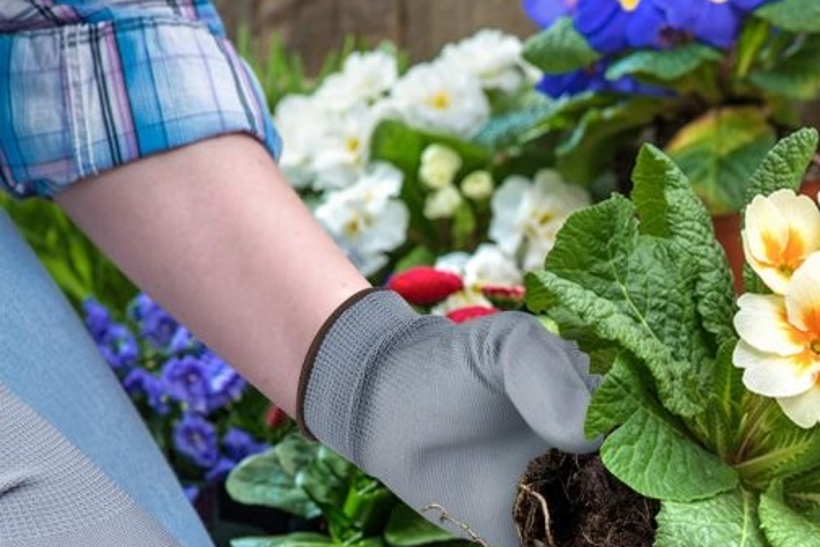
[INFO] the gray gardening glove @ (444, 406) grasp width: 8.7 centimeters
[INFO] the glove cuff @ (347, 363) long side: 7.6 centimeters
